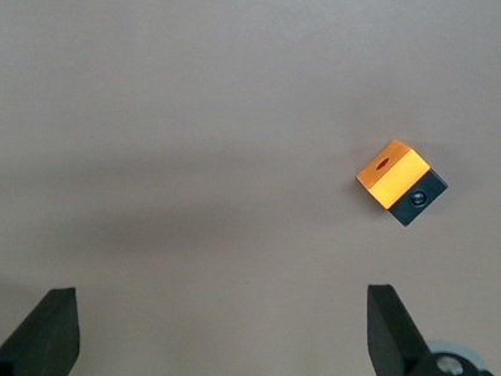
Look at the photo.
**Question:** Does the block near 398,177 measure less than 20cm from side to side? True or false?
**Answer:** true

